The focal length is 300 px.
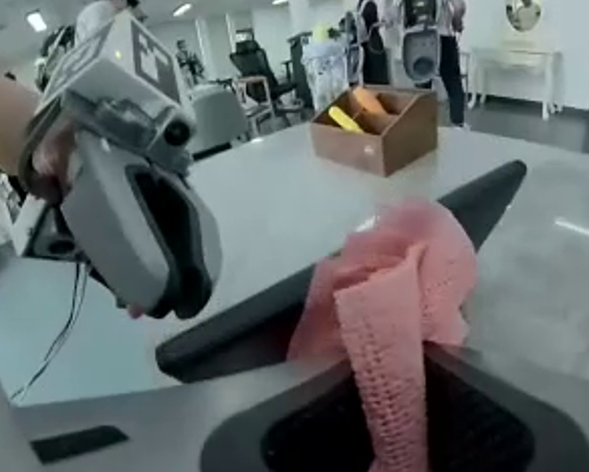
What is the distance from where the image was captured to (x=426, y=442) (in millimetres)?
88

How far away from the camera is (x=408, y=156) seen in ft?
1.568

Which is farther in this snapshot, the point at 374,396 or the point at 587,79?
the point at 587,79

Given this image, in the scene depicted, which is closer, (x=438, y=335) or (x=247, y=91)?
(x=438, y=335)

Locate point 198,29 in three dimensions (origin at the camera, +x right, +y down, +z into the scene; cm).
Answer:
(-177.6, -324.6, 449.9)

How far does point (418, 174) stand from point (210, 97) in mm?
1278

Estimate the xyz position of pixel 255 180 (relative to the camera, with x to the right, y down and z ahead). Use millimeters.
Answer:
(-74, -100, 574)

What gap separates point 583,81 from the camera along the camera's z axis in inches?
83.10

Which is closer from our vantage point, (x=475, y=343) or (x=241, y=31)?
(x=475, y=343)

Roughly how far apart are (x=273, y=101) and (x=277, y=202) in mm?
3318

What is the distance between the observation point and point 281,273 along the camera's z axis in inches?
13.90

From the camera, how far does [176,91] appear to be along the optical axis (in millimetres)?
211

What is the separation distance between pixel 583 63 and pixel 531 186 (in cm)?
372.4

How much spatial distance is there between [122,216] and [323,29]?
25.16 inches

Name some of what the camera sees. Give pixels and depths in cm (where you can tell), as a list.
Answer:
- book (458, 210)
- cloth (394, 303): 8.4 cm
- brown cardboard box (374, 124): 50.0 cm

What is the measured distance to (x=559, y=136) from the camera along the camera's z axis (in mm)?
2065

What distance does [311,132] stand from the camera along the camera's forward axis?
588 mm

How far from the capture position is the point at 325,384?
0.266 ft
